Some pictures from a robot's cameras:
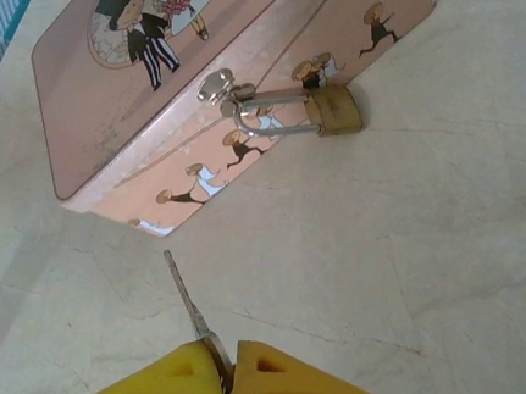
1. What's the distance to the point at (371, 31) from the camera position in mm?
About 274 millimeters from the camera.
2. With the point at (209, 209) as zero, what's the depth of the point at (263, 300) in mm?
-45 millimeters.
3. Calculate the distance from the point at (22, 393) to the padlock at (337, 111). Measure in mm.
The distance is about 335 millimeters.
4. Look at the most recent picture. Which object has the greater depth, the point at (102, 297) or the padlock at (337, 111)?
The point at (102, 297) sits farther back.
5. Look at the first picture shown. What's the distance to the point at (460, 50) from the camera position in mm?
Roughly 267 millimeters from the viewpoint.
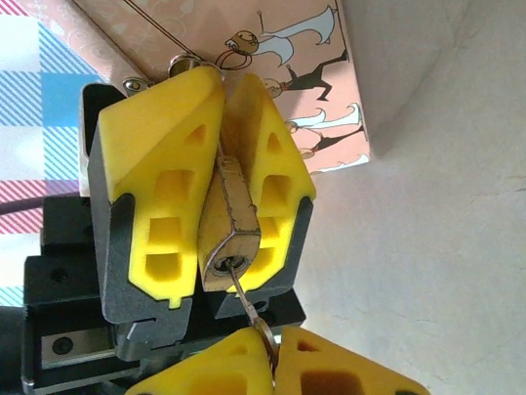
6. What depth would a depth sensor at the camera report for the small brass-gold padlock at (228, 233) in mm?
93 millimeters.
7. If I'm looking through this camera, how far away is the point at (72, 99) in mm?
640 millimeters, roughly.
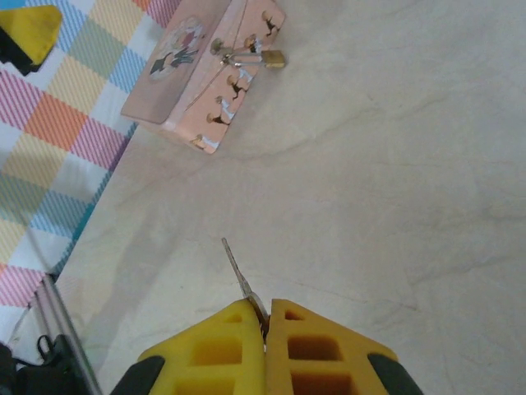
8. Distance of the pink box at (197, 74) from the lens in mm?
Estimated at 406 millimeters.
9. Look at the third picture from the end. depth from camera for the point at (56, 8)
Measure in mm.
Roughly 572 millimeters.
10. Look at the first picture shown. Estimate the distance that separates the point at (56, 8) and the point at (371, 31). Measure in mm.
About 458 millimeters apart.
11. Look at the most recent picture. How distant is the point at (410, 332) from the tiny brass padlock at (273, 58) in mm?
Approximately 358 millimeters.
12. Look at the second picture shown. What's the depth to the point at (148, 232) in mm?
Its depth is about 98 millimeters.
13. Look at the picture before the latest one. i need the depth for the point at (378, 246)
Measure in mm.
I'd estimate 232 millimeters.
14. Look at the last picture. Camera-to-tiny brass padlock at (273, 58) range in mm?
Around 429 millimeters.
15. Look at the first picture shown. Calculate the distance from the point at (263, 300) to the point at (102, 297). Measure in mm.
approx 146 millimeters
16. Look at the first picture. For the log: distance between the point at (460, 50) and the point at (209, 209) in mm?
Around 179 millimeters.
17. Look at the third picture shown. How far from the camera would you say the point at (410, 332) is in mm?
223 millimeters or so.
